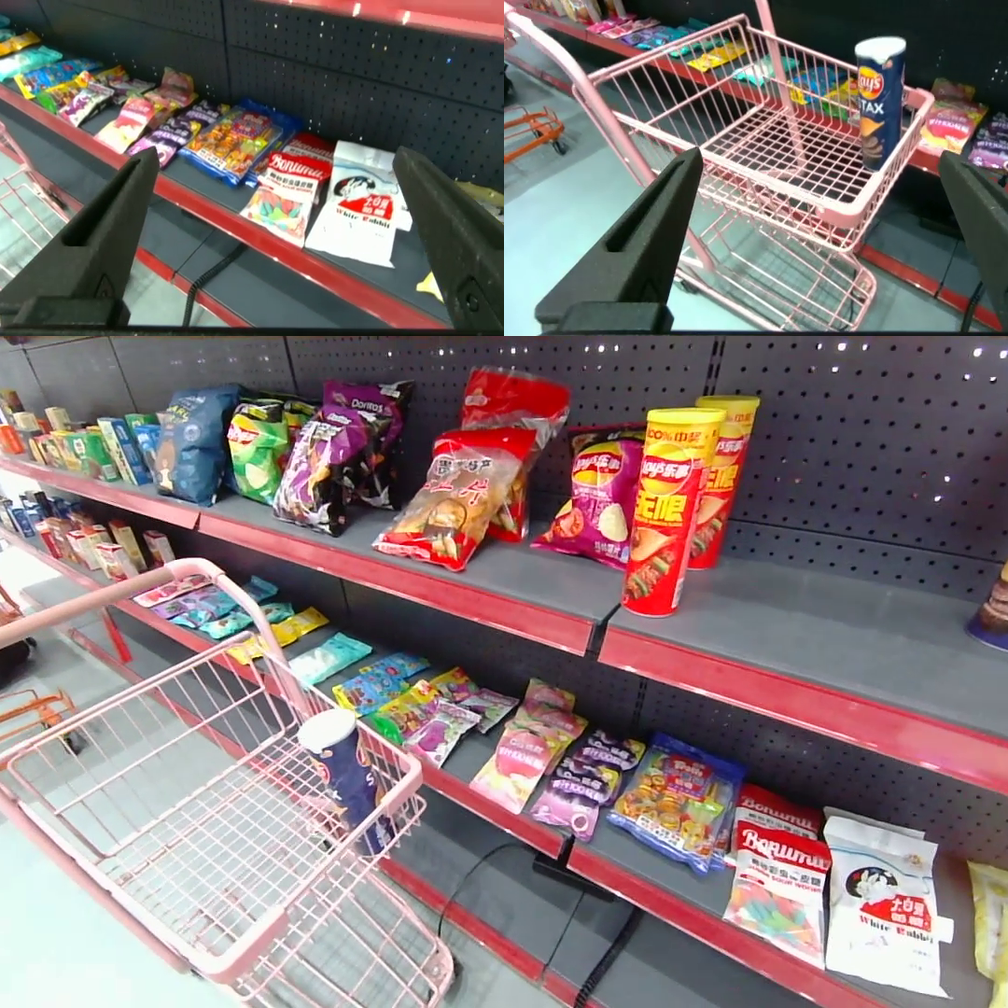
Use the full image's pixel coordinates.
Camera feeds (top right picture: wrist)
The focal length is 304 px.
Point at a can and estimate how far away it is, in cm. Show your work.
Pixel: (880, 103)
Edge pixels: (859, 103), (903, 103)
Apparent size = 903 − 859 = 44 px
Real size ≈ 6.5 cm
Depth = focal length × real size / apparent size = 304 × 6.5 / 44 = 44.9 cm
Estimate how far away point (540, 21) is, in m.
1.582
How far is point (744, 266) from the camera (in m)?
1.058
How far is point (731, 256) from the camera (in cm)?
108.5
